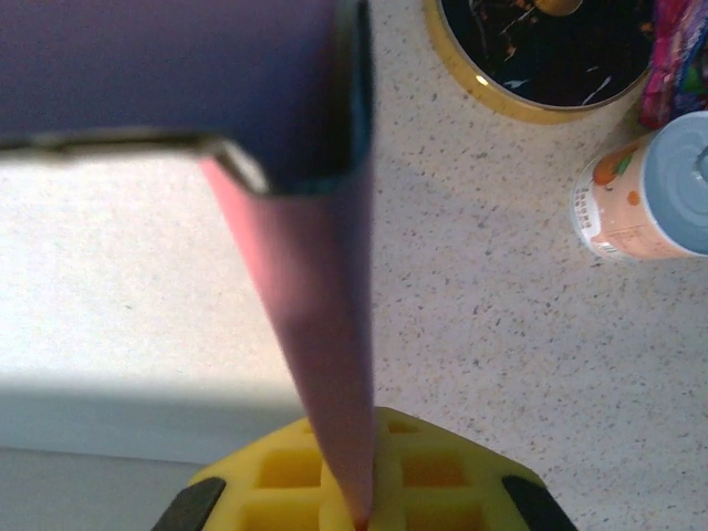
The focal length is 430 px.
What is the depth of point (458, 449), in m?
0.071
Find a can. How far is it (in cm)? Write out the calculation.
Pixel: (639, 196)
Edge pixels: (639, 138), (639, 258)
Apparent span = 258 - 138 = 120 px
Real span: about 6.6 cm
Depth = focal length * real span / apparent span = 430 * 6.6 / 120 = 23.6 cm
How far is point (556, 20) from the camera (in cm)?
25.8
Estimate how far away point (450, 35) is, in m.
0.252
